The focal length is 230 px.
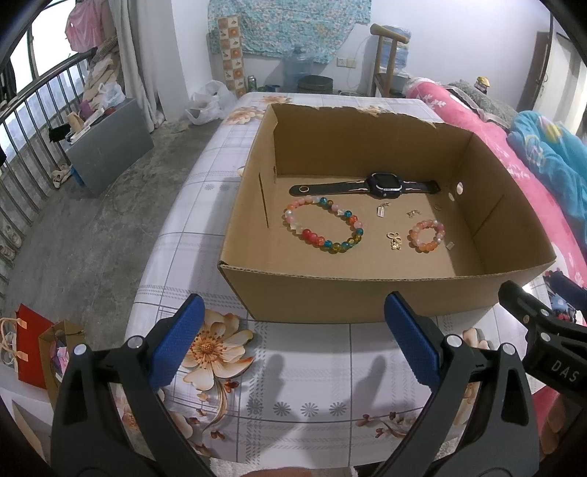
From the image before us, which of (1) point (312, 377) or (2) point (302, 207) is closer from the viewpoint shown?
(1) point (312, 377)

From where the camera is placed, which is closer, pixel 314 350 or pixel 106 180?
pixel 314 350

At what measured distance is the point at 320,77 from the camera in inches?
58.43

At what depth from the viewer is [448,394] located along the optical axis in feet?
0.133

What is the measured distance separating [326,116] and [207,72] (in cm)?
193.0

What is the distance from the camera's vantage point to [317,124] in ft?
0.843

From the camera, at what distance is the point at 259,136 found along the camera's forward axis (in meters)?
0.193

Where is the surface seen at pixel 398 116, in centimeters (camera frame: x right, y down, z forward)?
(13.1, -14.9, 23.7)

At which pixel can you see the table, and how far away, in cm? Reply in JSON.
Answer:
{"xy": [312, 385], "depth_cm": 16.7}

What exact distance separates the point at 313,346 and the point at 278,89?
2.093 m

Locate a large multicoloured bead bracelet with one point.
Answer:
(323, 228)

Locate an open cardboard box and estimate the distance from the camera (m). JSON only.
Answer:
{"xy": [367, 294], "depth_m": 0.127}

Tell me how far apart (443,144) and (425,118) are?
1.026 feet

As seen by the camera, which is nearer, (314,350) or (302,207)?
(314,350)

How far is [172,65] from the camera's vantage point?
3.571ft

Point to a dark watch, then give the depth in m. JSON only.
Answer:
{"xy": [382, 184], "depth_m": 0.292}

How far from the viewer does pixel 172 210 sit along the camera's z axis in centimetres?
28.8

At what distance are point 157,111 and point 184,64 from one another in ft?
1.488

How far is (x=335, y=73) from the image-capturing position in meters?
1.629

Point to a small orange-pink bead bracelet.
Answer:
[426, 236]

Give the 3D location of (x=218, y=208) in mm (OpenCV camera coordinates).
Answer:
(-103, -33, 288)

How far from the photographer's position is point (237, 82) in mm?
1575
